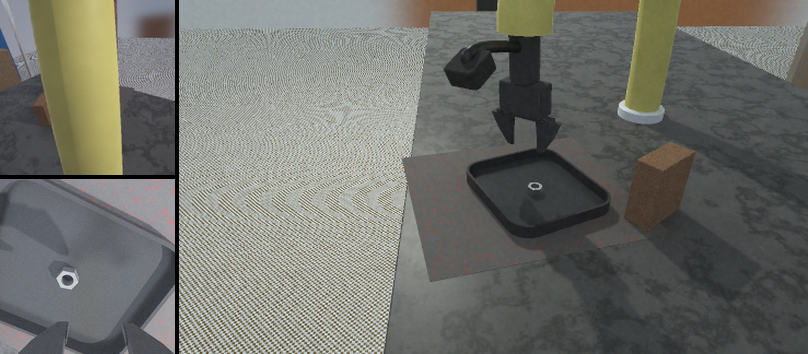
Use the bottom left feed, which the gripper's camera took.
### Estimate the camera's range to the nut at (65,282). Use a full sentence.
The image puts the nut at (65,282) at a depth of 213 mm.

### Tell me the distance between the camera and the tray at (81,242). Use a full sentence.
Judging by eye, the tray at (81,242) is 198 mm from the camera.

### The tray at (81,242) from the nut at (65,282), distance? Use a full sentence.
The tray at (81,242) and the nut at (65,282) sit about 46 mm from each other.

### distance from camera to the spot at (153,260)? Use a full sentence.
Looking through the camera, the spot at (153,260) is about 203 mm away.

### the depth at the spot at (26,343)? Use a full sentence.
The spot at (26,343) appears at a camera distance of 263 mm.

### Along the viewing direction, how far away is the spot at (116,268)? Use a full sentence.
The spot at (116,268) sits 208 mm from the camera.

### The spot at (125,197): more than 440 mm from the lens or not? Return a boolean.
false

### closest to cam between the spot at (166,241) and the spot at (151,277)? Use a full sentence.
In the depth comparison of the spot at (166,241) and the spot at (151,277), the closer one is the spot at (166,241).

